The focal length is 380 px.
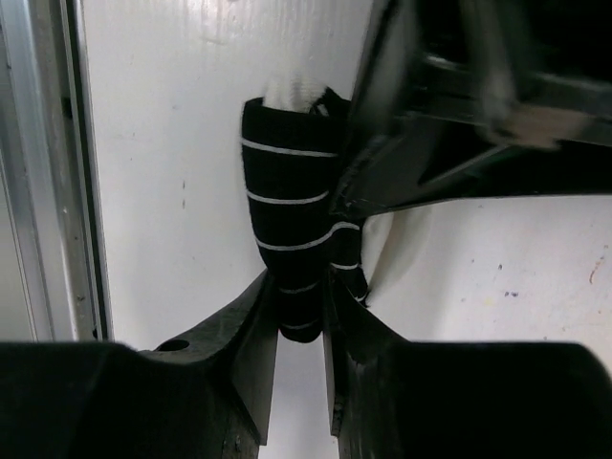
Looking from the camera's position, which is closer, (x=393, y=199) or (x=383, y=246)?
(x=393, y=199)

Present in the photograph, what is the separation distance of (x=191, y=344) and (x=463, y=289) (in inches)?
5.16

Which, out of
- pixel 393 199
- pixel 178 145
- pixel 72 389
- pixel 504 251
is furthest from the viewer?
pixel 504 251

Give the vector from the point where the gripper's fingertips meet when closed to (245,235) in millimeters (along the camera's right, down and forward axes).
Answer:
(-23, -15, 7)

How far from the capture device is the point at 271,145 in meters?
0.107

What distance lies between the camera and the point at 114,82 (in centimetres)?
13.4

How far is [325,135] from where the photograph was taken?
10.6 cm

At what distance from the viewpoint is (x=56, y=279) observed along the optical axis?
6.28 inches

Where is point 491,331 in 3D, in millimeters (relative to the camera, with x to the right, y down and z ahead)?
(85, 49, 178)

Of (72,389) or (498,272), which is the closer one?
(72,389)

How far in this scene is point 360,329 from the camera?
0.085 metres

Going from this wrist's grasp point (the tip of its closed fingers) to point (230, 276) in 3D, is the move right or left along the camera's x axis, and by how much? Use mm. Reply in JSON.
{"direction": "left", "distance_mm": 31}

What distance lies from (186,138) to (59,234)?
0.223ft

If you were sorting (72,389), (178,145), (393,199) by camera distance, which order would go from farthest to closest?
(178,145)
(393,199)
(72,389)

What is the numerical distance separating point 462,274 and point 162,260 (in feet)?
0.429

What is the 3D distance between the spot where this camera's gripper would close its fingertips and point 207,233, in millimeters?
42

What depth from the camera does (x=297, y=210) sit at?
114 millimetres

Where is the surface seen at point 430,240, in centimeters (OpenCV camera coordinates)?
(5.0, 0.6, 16.0)

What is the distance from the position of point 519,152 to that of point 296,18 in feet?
0.278

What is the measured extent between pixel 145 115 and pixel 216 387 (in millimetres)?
114

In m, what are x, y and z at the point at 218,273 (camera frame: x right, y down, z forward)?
(-0.041, 0.020, 0.163)

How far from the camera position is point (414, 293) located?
0.169 m

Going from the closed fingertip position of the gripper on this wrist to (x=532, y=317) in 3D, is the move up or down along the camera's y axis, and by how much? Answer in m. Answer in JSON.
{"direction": "down", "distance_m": 0.024}

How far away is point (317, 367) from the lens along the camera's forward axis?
0.183 m

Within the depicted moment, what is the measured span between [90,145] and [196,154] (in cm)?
4.0

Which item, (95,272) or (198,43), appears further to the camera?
(95,272)

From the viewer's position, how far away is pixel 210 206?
15.1 cm
